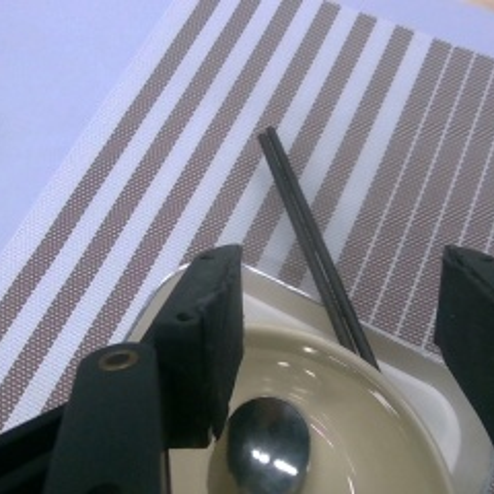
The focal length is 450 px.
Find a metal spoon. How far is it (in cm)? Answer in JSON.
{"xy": [268, 447], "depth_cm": 15.7}
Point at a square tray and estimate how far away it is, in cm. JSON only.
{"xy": [455, 433], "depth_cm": 18.6}
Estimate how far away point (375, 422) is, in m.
0.147
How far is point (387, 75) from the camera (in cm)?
24.5
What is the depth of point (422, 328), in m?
0.202
